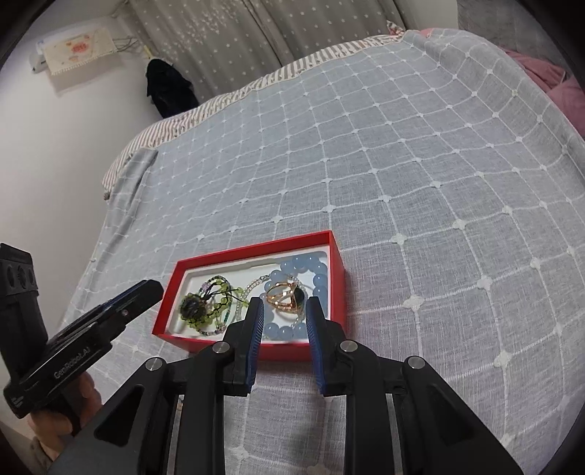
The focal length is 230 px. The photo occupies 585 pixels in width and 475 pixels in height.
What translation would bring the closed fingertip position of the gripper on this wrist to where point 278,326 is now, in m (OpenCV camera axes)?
(-0.007, 0.024, 0.031)

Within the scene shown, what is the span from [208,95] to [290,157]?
2466 millimetres

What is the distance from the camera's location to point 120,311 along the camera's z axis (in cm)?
11.9

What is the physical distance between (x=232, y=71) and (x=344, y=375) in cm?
259.5

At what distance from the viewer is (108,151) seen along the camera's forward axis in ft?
4.661

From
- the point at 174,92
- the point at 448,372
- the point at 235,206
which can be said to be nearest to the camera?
the point at 448,372

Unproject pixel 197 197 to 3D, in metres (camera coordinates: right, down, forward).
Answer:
(-0.215, -0.117, 0.509)

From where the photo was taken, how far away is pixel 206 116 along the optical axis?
2.298 feet

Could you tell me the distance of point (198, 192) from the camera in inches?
20.84

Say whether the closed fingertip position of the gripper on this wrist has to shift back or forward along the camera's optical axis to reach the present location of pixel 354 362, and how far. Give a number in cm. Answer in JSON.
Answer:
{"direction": "back", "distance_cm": 6.2}

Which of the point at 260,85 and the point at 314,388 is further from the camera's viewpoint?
the point at 260,85

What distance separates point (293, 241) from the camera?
7.58 inches

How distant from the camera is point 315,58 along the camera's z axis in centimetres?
54.7

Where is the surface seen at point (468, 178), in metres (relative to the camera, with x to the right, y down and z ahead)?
(0.228, -0.084, 0.202)

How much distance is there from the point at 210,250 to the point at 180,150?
60.6 centimetres

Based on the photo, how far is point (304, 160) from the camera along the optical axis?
400 millimetres

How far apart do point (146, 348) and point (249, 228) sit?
237 millimetres

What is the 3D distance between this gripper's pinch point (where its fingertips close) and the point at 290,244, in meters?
0.076

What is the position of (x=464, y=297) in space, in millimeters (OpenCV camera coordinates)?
(147, 43, 138)

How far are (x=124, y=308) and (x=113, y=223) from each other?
82.0 centimetres

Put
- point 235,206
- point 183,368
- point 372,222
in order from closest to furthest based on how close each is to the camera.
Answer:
point 183,368
point 372,222
point 235,206

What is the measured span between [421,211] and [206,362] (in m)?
0.243

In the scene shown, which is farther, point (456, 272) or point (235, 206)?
point (235, 206)

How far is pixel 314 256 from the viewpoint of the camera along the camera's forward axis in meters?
0.185

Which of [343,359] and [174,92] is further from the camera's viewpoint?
[174,92]

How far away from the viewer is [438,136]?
10.99 inches

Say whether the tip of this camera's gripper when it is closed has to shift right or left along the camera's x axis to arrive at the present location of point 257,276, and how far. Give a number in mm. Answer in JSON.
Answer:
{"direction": "left", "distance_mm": 27}
